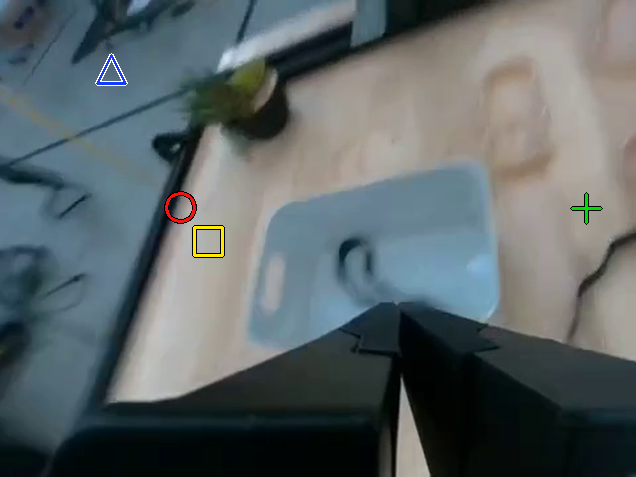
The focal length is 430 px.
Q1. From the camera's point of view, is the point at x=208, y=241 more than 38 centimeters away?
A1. yes

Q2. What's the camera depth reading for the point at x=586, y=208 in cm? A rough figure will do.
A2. 33

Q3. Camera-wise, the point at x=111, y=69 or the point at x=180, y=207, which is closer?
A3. point at x=180, y=207

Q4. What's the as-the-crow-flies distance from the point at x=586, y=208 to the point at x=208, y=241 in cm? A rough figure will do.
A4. 42

